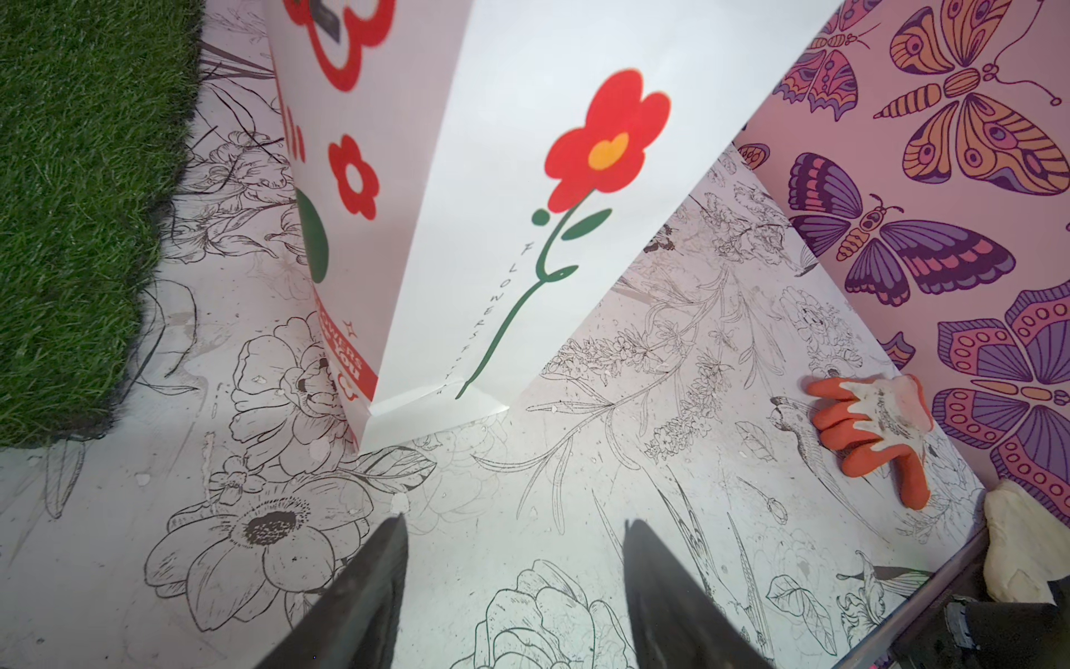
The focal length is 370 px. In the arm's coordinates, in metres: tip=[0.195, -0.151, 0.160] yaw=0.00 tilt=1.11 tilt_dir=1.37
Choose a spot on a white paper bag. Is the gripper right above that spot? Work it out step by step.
White paper bag: pixel (503, 135)
Going straight down, the gripper lands at: (414, 575)
Error right in the image: about -0.027 m (as if seen from straight overhead; perspective puts the point's pixel right of the landing spot)
Error up in the image: about 0.065 m
Image right, in the arm's axes = (cos(yaw), sin(yaw)) = (cos(0.00), sin(0.00)) = (1.000, 0.000)
Image up, in the arm's axes = (-sin(yaw), cos(yaw)) = (0.000, 1.000)
Move = error right * image right + error up * image up = -0.027 * (1.000, 0.000) + 0.065 * (0.000, 1.000) = (-0.027, 0.065) m
Goal = tip + move = (0.195, -0.151) + (-0.027, 0.065) = (0.168, -0.086) m
Distance to move = sqrt((-0.027)^2 + 0.065^2) = 0.070 m
Lined up (within 0.02 m)? 0.070 >= 0.02, so no
